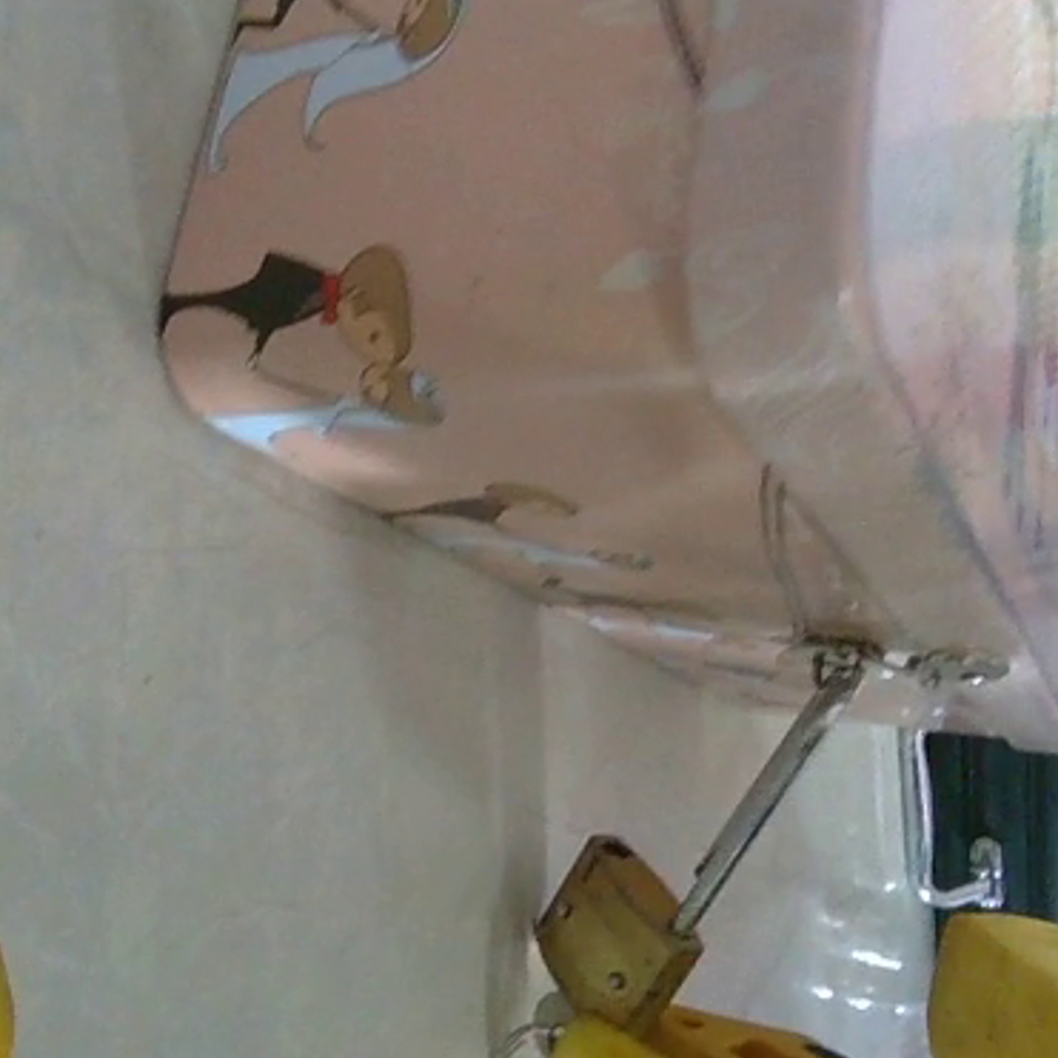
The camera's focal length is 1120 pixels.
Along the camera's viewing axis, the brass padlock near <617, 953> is 20.2 centimetres out.
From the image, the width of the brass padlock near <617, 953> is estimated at 2.8 centimetres.
